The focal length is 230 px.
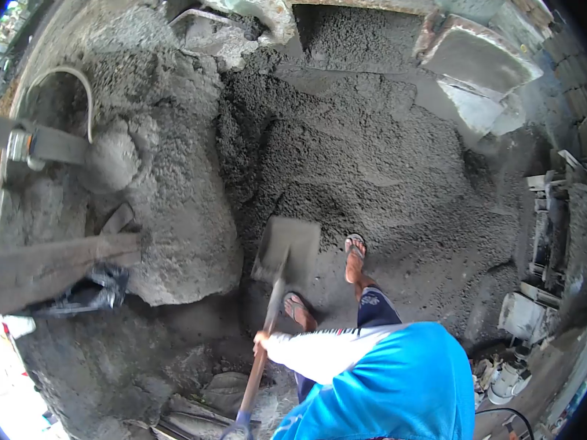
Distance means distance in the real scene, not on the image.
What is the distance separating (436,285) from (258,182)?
119.9 centimetres

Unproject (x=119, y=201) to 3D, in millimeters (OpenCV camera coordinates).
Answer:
(-577, -63, 585)

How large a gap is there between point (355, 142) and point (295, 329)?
1.01 m

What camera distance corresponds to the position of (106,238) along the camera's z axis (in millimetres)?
472

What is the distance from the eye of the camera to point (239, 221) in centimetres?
102.0

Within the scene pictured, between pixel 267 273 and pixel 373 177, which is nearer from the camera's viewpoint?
pixel 267 273

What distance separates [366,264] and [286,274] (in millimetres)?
551

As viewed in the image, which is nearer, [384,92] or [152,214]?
[152,214]

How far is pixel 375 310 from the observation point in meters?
0.66

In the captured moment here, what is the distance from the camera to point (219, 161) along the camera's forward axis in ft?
2.71

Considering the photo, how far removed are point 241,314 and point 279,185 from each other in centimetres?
78.2

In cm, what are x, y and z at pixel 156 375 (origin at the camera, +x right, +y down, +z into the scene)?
(-69.2, 80.4, 79.3)

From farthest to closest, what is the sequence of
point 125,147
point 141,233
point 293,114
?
point 293,114, point 141,233, point 125,147

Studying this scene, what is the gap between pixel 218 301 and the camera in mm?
1176

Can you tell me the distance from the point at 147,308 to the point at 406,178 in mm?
1436

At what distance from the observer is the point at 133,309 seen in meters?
0.83

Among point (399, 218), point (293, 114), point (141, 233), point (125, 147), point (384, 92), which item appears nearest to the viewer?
point (125, 147)

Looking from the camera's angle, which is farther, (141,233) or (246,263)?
(246,263)

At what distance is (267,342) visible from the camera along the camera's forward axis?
1.994ft

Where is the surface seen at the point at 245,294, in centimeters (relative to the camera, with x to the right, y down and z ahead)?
(-27.5, 43.3, 125.1)

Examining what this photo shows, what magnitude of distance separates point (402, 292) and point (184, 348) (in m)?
1.29

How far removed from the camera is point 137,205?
1.970 feet

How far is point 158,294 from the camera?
2.113ft
